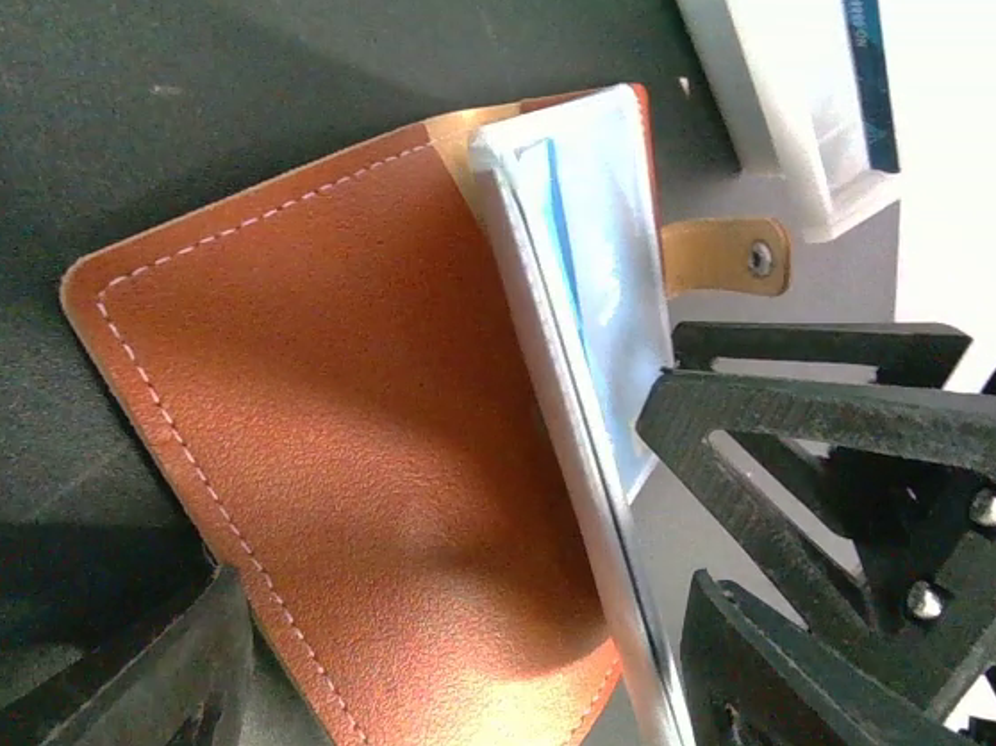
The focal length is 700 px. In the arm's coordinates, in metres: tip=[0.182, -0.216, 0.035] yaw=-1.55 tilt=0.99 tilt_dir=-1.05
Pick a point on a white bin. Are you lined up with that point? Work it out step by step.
White bin: pixel (764, 84)
Going straight down, the gripper lands at: (361, 583)
Error right in the image ~ 0.130 m
Error up in the image ~ 0.110 m
Image right, in the arm's axes = (cos(yaw), sin(yaw)) = (cos(-1.55), sin(-1.55)) = (0.021, -1.000)
Image up, in the arm's axes = (-sin(yaw), cos(yaw)) = (1.000, 0.021)
Move = error right * image right + error up * image up = 0.130 * (0.021, -1.000) + 0.110 * (1.000, 0.021) = (0.113, -0.128) m
New position = tip + move = (0.182, -0.216) + (0.113, -0.128) = (0.295, -0.344) m
Distance to move = sqrt(0.113**2 + (-0.128)**2) = 0.171 m
Lined up (within 0.02 m)? 0.171 >= 0.02, so no
